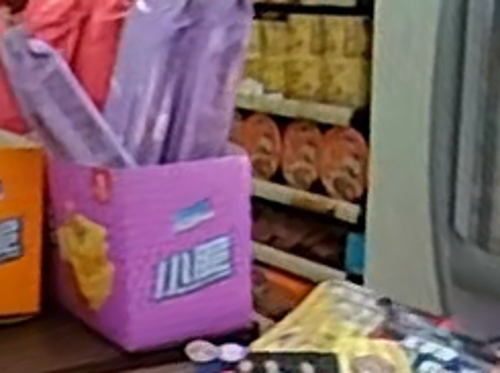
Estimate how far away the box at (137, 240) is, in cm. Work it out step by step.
Edge pixels: (52, 252), (252, 252)
True size: about 13.1 cm
Apparent size = 252 - 52 = 200 px
Focal length: about 1180 px
Distance = focal length * true size / apparent size = 1180 * 13.1 / 200 = 77.3 cm
